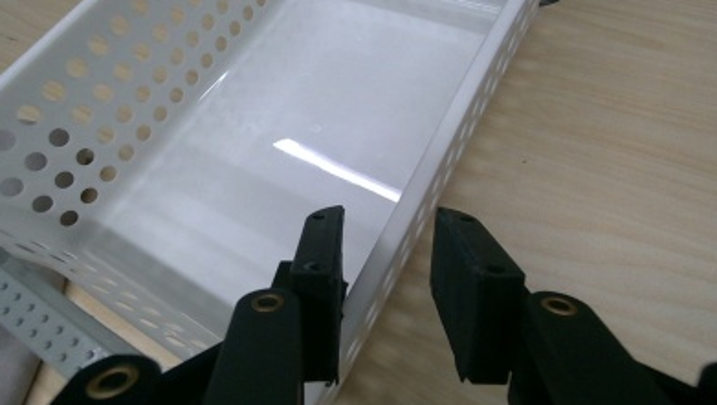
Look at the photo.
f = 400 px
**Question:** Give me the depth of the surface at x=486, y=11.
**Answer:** 0.238 m, roughly.

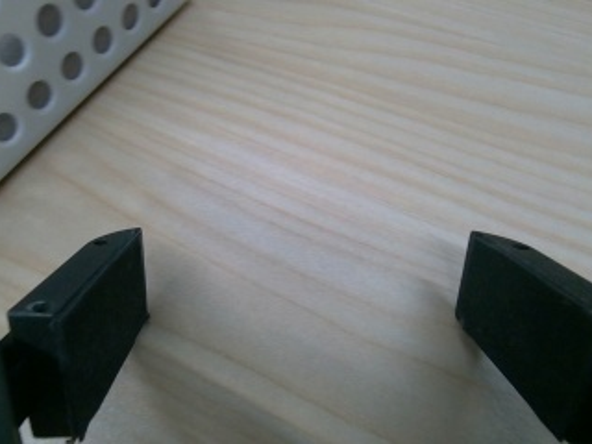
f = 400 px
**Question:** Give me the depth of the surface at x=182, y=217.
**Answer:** 0.112 m, roughly.

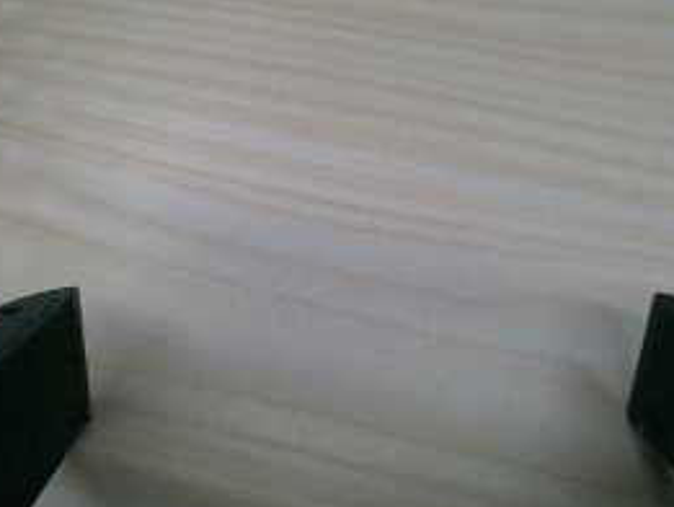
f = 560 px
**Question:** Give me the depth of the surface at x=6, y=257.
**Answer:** 0.105 m, roughly.

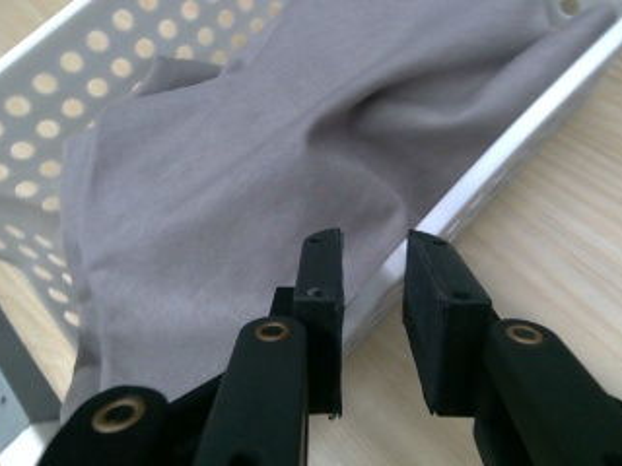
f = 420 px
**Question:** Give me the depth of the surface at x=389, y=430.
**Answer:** 0.162 m, roughly.

